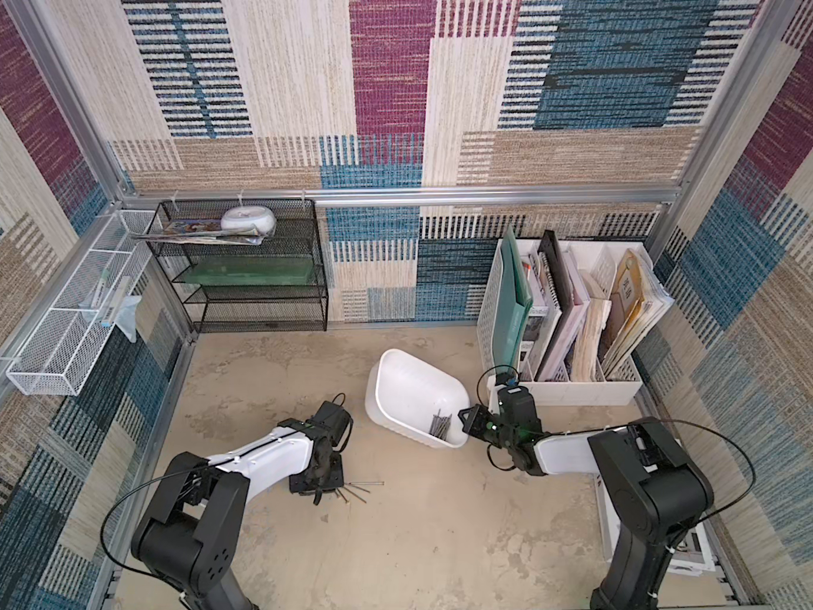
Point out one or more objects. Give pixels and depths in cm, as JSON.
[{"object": "brown envelopes in organizer", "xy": [640, 302], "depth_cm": 90.7}, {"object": "black binder in organizer", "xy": [549, 249], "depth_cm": 94.3}, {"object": "white desktop file organizer", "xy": [562, 323], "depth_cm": 86.9}, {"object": "white round device on shelf", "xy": [257, 218], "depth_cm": 90.4}, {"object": "black wire mesh shelf", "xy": [234, 266], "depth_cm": 108.9}, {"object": "magazines on black shelf", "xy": [250, 227], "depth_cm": 80.7}]
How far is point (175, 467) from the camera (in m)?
0.496
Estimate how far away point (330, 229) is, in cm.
104.6
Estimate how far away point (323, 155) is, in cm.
89.7
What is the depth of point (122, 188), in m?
0.920
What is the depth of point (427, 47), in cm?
75.4
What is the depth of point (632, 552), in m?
0.578
